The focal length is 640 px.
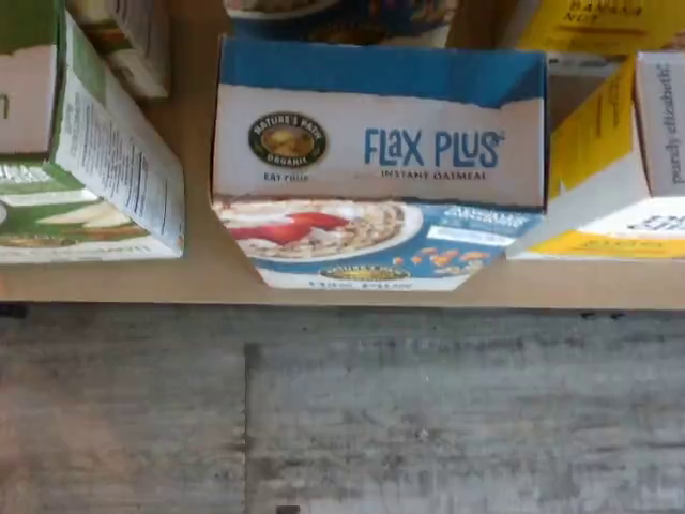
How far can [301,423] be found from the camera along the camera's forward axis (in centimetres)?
49.7

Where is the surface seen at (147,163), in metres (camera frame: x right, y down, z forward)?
(-0.108, -0.056, 0.342)

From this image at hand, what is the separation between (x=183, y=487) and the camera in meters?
0.491

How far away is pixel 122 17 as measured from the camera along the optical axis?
35.2 cm

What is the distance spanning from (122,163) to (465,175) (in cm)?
16.2

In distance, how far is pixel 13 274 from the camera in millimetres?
427

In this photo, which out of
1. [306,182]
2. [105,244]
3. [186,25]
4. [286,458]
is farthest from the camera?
[286,458]

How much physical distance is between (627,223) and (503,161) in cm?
8.0

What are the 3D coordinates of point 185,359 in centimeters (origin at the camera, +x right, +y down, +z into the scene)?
(-12.9, 7.0, 50.2)

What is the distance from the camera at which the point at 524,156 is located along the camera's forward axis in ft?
0.786

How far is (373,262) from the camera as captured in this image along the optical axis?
328 millimetres

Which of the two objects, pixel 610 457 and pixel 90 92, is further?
pixel 610 457

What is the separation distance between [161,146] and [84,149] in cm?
12.2

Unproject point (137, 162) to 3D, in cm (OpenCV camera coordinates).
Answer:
(-10.7, -5.3, 32.4)

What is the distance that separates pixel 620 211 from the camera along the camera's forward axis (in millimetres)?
265

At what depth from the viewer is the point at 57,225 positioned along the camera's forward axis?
0.315m

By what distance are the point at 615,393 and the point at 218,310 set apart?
12.42 inches

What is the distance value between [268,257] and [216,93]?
96mm

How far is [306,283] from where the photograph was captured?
38.6 centimetres

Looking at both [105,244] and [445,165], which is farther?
[105,244]

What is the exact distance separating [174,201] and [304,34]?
129mm

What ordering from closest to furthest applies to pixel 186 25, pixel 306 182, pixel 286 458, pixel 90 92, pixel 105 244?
pixel 306 182 < pixel 90 92 < pixel 105 244 < pixel 186 25 < pixel 286 458
